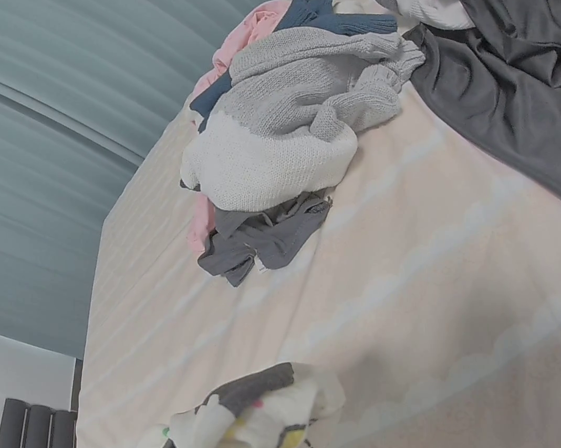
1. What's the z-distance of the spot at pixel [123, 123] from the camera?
1.077 meters
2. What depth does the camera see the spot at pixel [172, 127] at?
0.886 meters
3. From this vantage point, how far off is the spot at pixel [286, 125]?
0.232 meters
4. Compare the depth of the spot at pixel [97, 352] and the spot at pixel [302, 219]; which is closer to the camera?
The spot at pixel [302, 219]
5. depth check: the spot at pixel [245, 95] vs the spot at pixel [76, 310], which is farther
The spot at pixel [76, 310]
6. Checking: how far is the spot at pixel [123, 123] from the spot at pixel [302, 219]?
1.162 meters
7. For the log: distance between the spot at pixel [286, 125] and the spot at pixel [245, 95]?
0.056 meters
